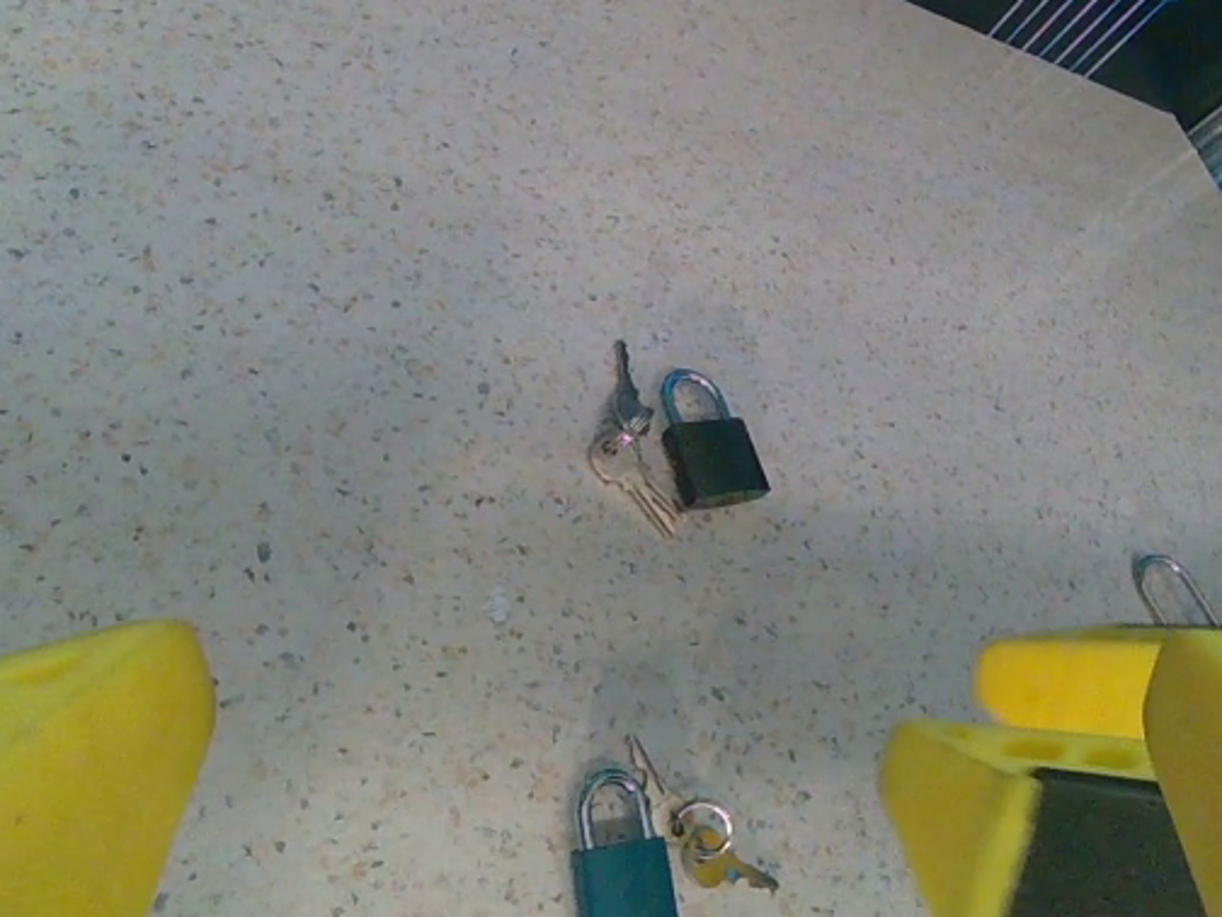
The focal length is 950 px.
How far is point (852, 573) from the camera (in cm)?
33.6
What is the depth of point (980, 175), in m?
0.558
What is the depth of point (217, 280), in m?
0.277
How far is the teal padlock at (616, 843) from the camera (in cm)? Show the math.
Physical size: about 2.2 cm
Edge pixels: (579, 847), (663, 840)
Size in pixels = sqrt((663 - 579)^2 + (847 - 840)^2) = 84 px
Depth = focal length * physical size / size in pixels = 950 * 2.2 / 84 = 24.9 cm
